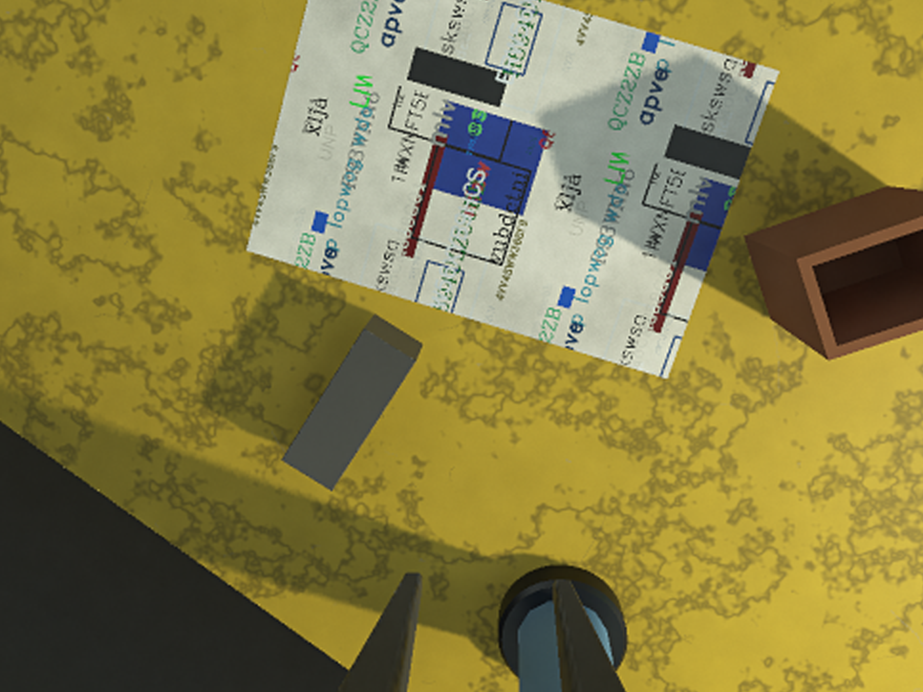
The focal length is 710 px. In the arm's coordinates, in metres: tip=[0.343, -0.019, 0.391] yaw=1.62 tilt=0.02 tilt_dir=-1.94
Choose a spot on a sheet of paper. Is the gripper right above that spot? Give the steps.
Sheet of paper: at (505, 157)
Where the gripper would land: (503, 273)
Error right in the image ≈ -0.001 m
Error up in the image ≈ 0.077 m
Image right, in the arm's axes = (cos(yaw), sin(yaw)) = (cos(1.62), sin(1.62)) = (-0.049, 0.999)
Image up, in the arm's axes = (-sin(yaw), cos(yaw)) = (-0.999, -0.049)
Move = error right × image right + error up × image up = -0.001 × (-0.049, 0.999) + 0.077 × (-0.999, -0.049) = (-0.077, -0.005) m
New position = tip + move = (0.343, -0.019) + (-0.077, -0.005) = (0.266, -0.024) m
Distance to move = √((-0.077)² + (-0.005)²) = 0.077 m
Lined up (within 0.02 m)? 0.077 ≥ 0.02, so no
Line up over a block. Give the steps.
Block: at (352, 402)
Where the gripper would land: (503, 273)
Error right in the image ≈ -0.094 m
Error up in the image ≈ -0.079 m
Image right, in the arm's axes = (cos(yaw), sin(yaw)) = (cos(1.62), sin(1.62)) = (-0.049, 0.999)
Image up, in the arm's axes = (-sin(yaw), cos(yaw)) = (-0.999, -0.049)
Move = error right × image right + error up × image up = -0.094 × (-0.049, 0.999) + (-0.079) × (-0.999, -0.049) = (0.084, -0.090) m
New position = tip + move = (0.343, -0.019) + (0.084, -0.090) = (0.427, -0.109) m
Distance to move = √(0.084² + (-0.090)²) = 0.123 m
Lined up before moving (within 0.02 m)? 0.123 ≥ 0.02, so no
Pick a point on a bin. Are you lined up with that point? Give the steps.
Bin: at (876, 276)
Where the gripper would land: (503, 273)
Error right in the image ≈ 0.239 m
Error up in the image ≈ 0.007 m
Image right, in the arm's axes = (cos(yaw), sin(yaw)) = (cos(1.62), sin(1.62)) = (-0.049, 0.999)
Image up, in the arm's axes = (-sin(yaw), cos(yaw)) = (-0.999, -0.049)
Move = error right × image right + error up × image up = 0.239 × (-0.049, 0.999) + 0.007 × (-0.999, -0.049) = (-0.019, 0.238) m
New position = tip + move = (0.343, -0.019) + (-0.019, 0.238) = (0.324, 0.219) m
Distance to move = √((-0.019)² + 0.238²) = 0.239 m
Lined up (within 0.02 m)? 0.239 ≥ 0.02, so no
